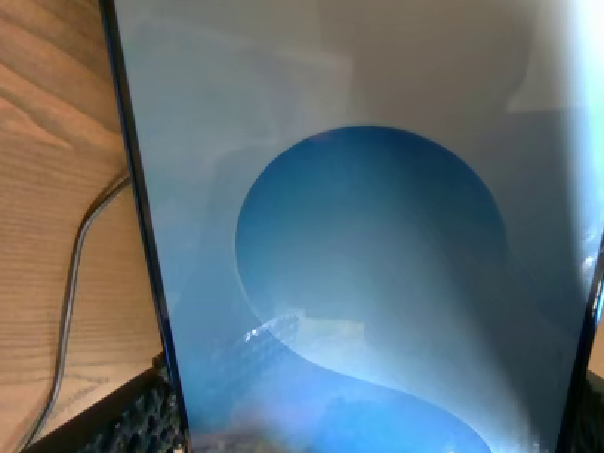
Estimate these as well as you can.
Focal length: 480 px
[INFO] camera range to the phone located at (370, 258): 0.077 m
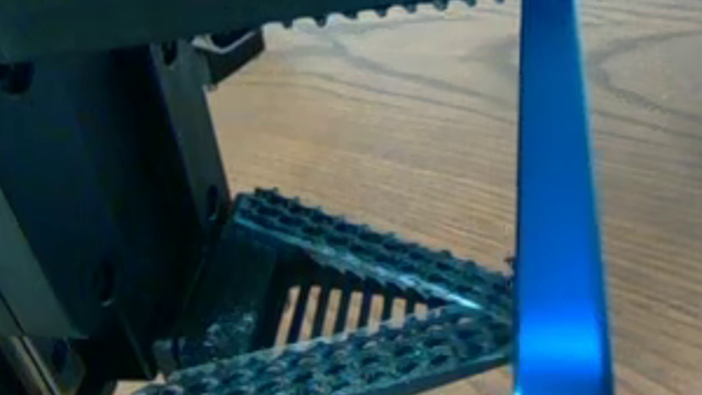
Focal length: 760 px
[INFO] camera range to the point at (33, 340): 0.132 m
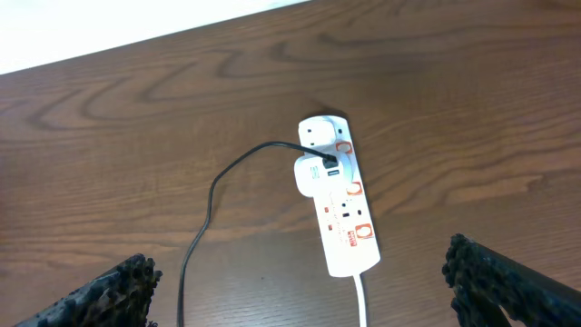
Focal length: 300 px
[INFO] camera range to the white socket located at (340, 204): 0.373 m
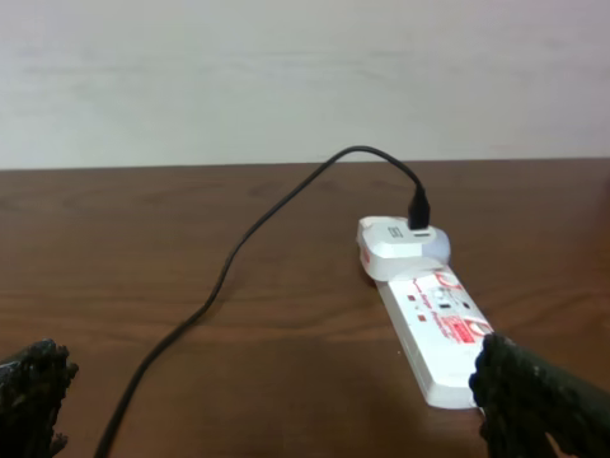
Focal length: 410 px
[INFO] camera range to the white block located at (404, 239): 0.349 m
